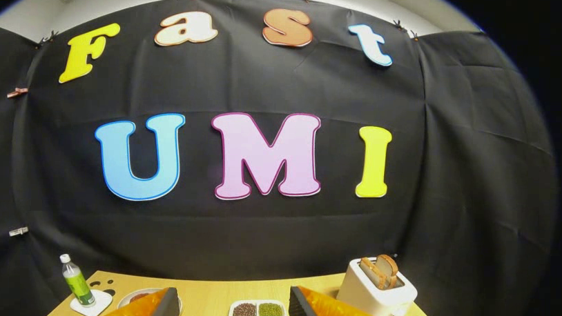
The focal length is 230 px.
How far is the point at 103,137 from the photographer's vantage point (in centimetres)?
59.8

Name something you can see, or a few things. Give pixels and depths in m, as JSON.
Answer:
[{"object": "green bottle", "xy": [77, 281], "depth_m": 0.332}, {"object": "white toaster", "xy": [373, 293], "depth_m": 0.358}, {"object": "white coaster", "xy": [91, 304], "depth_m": 0.337}]

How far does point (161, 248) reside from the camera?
636mm

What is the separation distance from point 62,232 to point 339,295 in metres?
1.06

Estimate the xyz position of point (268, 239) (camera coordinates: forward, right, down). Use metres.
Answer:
(0.717, -0.035, 0.311)

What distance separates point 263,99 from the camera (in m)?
0.72

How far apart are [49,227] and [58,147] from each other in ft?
1.30

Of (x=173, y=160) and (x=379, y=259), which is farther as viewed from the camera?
(x=173, y=160)

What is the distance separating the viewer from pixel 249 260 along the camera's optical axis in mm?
702

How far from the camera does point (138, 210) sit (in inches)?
24.52

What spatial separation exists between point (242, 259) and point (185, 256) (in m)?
0.20

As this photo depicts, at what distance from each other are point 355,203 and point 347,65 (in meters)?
0.60

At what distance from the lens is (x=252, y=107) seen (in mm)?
708

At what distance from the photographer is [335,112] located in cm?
77.2

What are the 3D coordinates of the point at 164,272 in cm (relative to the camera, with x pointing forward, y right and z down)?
(63.4, -41.2, 46.7)

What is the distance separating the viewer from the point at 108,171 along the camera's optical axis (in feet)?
1.97

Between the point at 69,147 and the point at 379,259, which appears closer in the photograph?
the point at 379,259
